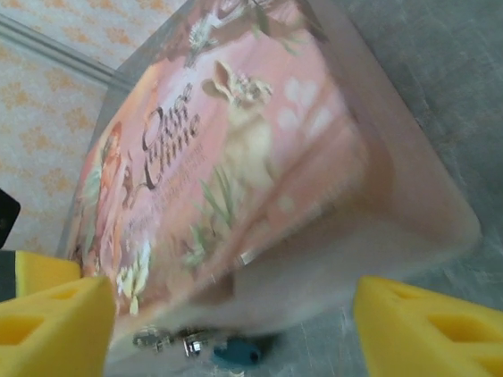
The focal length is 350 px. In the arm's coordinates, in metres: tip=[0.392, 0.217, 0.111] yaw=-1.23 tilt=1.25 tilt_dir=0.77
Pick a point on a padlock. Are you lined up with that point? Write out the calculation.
Padlock: at (237, 352)
Going straight down, the gripper lands at: (256, 296)
Gap right in the picture ≈ -0.083 m
Gap up in the picture ≈ -0.006 m
Picture right, in the arm's axes = (cos(yaw), sin(yaw)) = (cos(-1.23), sin(-1.23)) = (0.334, -0.942)
Picture up, in the arm's axes = (-sin(yaw), cos(yaw)) = (0.942, 0.334)
Move = gap right * picture right + gap up * picture up = -0.083 * (0.334, -0.942) + (-0.006) * (0.942, 0.334) = (-0.033, 0.076) m
Goal = tip + move = (0.392, 0.217) + (-0.033, 0.076) = (0.359, 0.293) m
Length of the move = sqrt((-0.033)^2 + 0.076^2) = 0.083 m
Lined up (within 0.02 m)? 0.083 >= 0.02, so no
